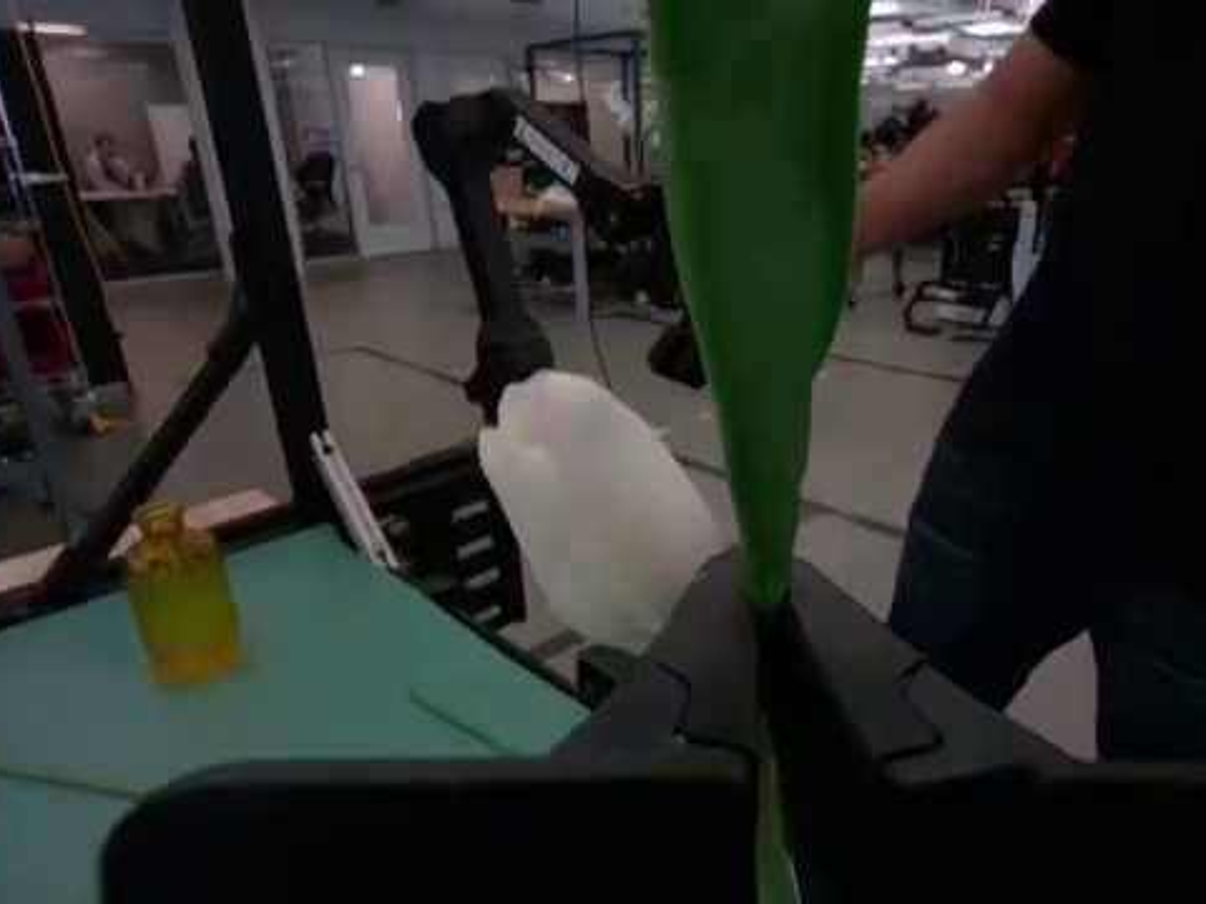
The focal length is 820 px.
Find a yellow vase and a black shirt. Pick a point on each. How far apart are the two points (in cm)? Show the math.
Yellow vase: at (179, 591), depth ≈ 57.2 cm
Black shirt: at (1189, 398), depth ≈ 57.3 cm
Difference in the image plane ≈ 72.9 cm
Depth difference = 57.3 − 57.2 = 0.1 cm
Total distance = √(difference in the image plane² + depth difference²) = √(72.9² + 0.1²) = 72.9 cm
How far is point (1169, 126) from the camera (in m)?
0.542
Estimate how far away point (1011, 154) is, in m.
0.658
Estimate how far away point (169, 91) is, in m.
4.689
